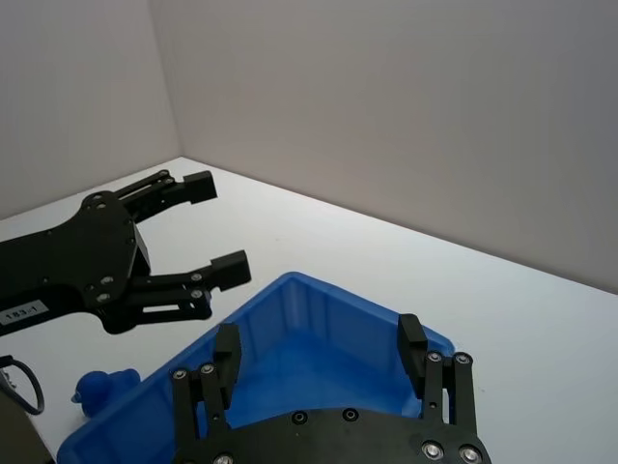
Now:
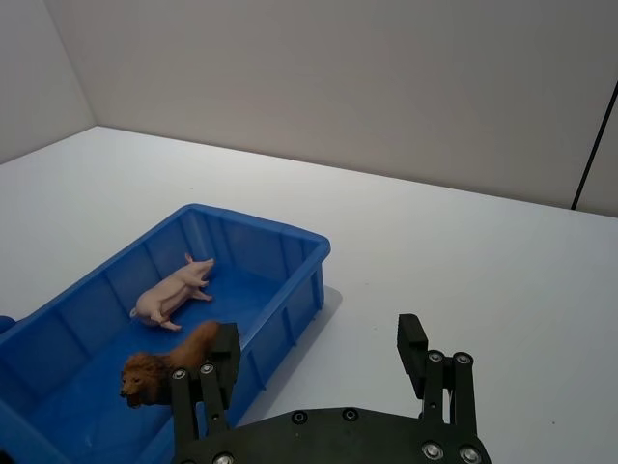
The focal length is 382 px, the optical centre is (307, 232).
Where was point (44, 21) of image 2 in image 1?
[152, 58]
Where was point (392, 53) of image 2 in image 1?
[520, 132]
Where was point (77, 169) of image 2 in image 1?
hidden
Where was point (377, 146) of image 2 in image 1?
[482, 222]
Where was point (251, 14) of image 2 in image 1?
[364, 74]
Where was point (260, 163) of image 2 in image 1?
[347, 220]
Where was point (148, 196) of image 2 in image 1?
[232, 243]
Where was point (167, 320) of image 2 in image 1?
hidden
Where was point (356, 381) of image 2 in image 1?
out of view
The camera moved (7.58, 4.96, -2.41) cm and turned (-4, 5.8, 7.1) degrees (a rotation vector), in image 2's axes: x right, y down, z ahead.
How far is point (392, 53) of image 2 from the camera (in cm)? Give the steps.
In image 1: (520, 132)
Lens distortion: small
With the camera's turn undone = (520, 132) rotated by (4, -5.8, -7.1) degrees = (461, 86)
Shift in x = 461 - 392 = 69 px
Pixels from centre = 461 - 307 = 154 px
Depth = (focal length * move right - pixels from centre * move ahead) / shift = (382 * 7.58 - 154 * (-2.41)) / 69 = (2895.56 - (-371.14)) / 69 = 3266.7 / 69 = 47.3 cm
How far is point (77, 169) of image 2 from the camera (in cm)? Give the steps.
In image 1: hidden, so can't triangulate
Estimated depth ~ 69.0 cm
